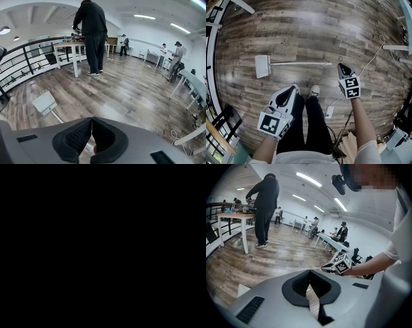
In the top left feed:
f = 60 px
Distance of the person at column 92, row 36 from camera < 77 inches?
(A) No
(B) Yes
(B)
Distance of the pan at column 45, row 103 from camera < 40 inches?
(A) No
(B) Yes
(B)
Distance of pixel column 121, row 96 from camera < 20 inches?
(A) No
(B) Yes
(A)
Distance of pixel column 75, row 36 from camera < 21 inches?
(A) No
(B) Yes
(A)
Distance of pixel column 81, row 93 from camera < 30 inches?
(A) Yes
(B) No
(B)
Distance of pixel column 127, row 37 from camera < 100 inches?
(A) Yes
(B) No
(B)
